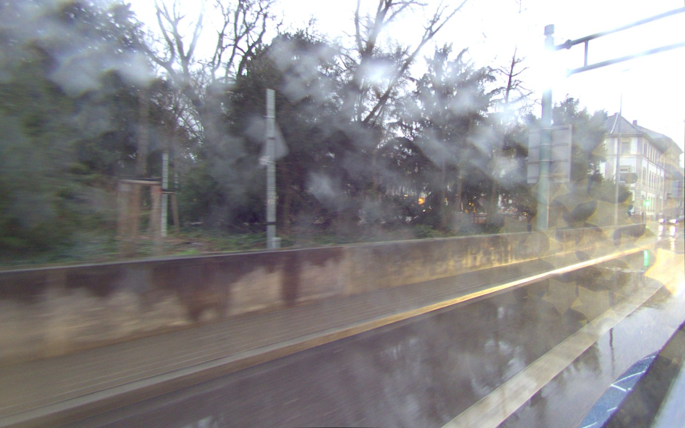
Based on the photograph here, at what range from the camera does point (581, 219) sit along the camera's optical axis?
18784 mm

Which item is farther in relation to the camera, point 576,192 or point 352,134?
point 576,192

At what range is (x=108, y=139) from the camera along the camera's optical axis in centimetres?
2150

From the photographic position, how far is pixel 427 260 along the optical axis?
22.4ft

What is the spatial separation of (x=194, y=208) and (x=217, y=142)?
13.1 feet

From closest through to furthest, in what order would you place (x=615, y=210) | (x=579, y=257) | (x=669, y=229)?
(x=579, y=257) < (x=615, y=210) < (x=669, y=229)

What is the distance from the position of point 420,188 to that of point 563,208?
21.7 feet

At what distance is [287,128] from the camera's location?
24.3 ft

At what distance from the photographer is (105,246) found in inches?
257

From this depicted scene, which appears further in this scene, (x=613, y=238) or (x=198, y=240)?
(x=613, y=238)

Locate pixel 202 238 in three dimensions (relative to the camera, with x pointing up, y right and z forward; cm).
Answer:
(-76, -378, 986)

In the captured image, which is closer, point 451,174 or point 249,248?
point 249,248

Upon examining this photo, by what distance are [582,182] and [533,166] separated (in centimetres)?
722

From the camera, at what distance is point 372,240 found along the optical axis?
7652 mm

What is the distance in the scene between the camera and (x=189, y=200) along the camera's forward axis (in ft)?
41.6

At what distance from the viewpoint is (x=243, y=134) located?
8.91m

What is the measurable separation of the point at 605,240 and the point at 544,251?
6834mm

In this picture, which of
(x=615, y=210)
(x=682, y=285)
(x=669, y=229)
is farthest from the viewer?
(x=669, y=229)

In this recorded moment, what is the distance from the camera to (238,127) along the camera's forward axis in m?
9.16

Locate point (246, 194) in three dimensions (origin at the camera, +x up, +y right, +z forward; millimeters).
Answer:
(395, -2364, 9186)

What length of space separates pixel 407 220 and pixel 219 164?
13.4 meters

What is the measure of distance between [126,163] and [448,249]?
2150cm

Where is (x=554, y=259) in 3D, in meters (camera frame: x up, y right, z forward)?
(-1.34, 6.13, 10.00)
